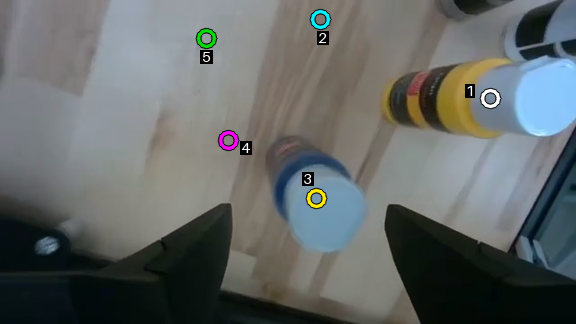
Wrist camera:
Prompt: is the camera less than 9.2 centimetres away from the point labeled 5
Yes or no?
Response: no

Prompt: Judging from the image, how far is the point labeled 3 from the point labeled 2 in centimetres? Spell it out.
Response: thirteen centimetres

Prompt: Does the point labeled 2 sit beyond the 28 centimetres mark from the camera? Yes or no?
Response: no

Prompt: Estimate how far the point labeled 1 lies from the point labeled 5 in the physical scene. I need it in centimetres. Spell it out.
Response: fifteen centimetres

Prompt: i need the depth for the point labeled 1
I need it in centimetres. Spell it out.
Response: eleven centimetres

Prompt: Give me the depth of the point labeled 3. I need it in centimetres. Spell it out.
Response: nine centimetres

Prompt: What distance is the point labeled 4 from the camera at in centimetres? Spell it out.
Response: eighteen centimetres

